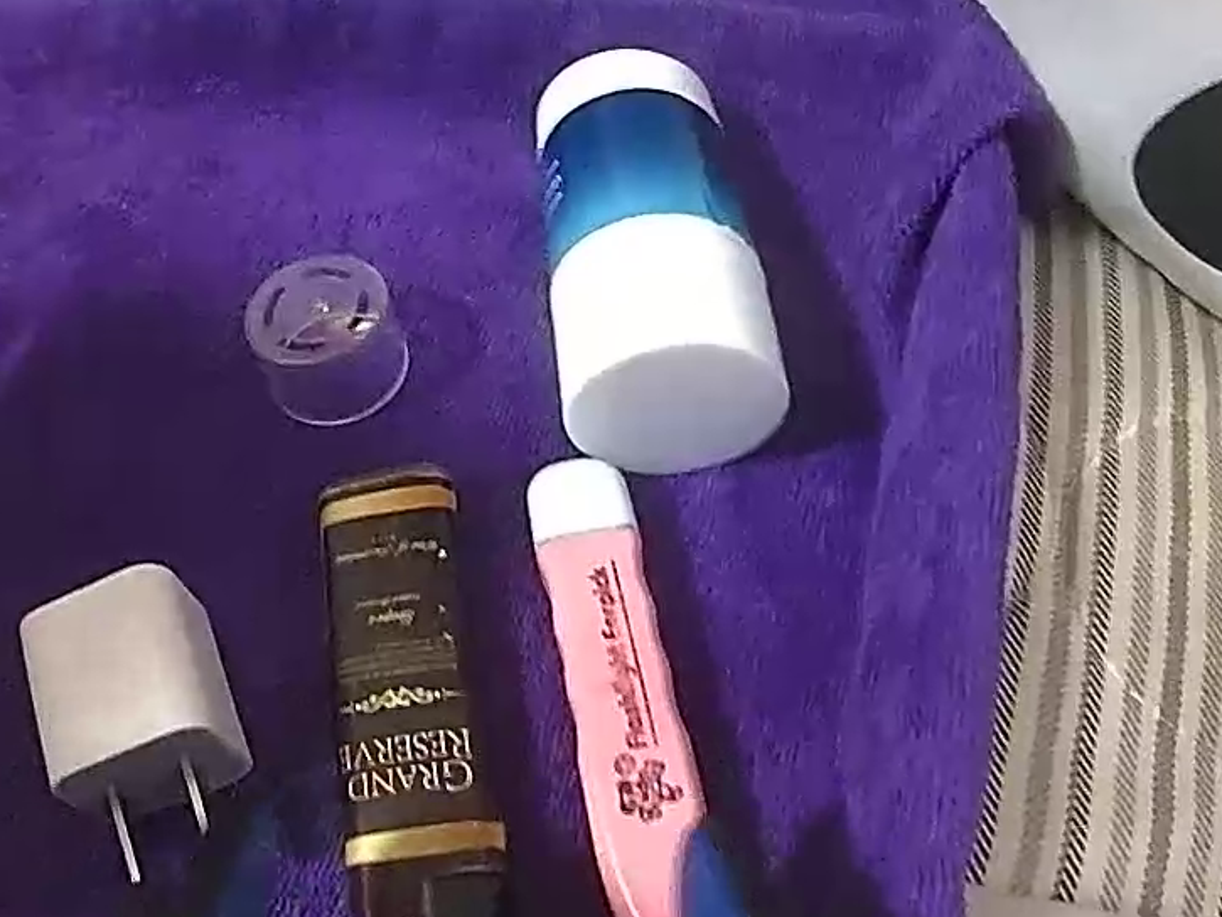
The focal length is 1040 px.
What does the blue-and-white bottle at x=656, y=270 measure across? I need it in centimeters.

3.3 cm.

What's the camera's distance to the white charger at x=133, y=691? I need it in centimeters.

14.1 cm.

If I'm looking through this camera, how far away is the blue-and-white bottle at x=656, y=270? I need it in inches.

5.9 in.

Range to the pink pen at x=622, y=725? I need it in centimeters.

14.4 cm.

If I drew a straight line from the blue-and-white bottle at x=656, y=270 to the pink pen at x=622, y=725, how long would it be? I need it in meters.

0.068 m.

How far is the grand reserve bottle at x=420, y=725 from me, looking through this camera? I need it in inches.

5.9 in.

